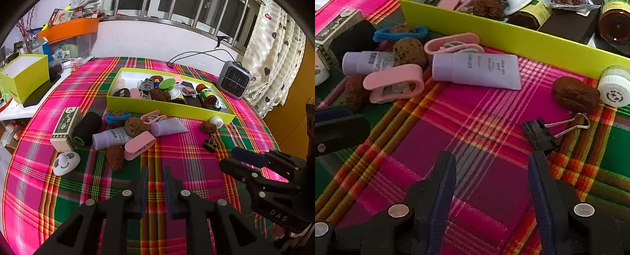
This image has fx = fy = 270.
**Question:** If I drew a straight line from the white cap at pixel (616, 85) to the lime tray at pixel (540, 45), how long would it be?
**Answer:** 0.068 m

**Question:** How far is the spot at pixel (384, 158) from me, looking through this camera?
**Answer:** 0.193 m

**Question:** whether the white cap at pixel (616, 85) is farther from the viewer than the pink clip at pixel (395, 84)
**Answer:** no

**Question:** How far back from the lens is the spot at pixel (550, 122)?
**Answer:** 0.186 m

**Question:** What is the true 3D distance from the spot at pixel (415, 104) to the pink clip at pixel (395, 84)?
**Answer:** 0.023 m

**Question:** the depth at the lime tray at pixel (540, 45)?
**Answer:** 0.202 m

